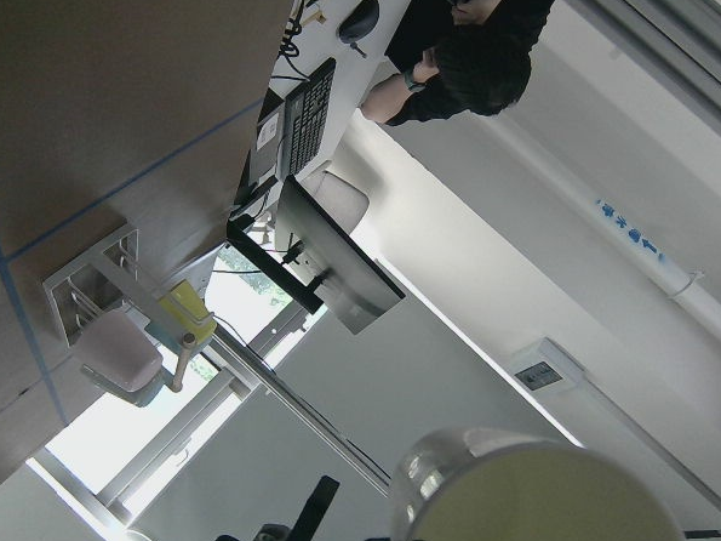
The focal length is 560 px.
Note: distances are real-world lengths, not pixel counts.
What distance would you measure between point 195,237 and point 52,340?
0.945 feet

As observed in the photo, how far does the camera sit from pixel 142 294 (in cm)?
68.8

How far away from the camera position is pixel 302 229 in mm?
1152

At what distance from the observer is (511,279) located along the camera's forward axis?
8.188 feet

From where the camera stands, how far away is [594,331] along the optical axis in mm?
2392

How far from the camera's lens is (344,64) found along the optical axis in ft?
4.230

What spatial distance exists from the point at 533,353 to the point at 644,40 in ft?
7.571

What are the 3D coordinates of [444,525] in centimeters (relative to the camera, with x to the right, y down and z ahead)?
(3.3, 10.2, 22.6)

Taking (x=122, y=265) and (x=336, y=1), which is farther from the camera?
(x=336, y=1)

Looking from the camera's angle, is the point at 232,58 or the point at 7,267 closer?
the point at 7,267

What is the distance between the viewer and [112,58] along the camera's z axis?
47.3 centimetres

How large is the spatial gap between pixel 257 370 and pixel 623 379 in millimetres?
1788

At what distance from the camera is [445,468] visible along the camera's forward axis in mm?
225

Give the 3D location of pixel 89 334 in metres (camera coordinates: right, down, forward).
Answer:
(-0.320, 0.075, 0.661)

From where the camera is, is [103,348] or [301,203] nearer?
[103,348]

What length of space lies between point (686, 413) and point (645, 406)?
17.2 centimetres

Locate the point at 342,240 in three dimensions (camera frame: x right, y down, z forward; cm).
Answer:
(-3.4, -5.5, 104.7)

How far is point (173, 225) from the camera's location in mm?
864

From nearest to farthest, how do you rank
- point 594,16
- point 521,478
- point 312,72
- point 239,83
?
point 521,478
point 594,16
point 239,83
point 312,72

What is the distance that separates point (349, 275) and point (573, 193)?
63.37 inches

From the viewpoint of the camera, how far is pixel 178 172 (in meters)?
0.739

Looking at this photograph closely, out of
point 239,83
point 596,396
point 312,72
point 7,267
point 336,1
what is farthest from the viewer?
point 596,396

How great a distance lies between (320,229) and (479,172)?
1510 mm
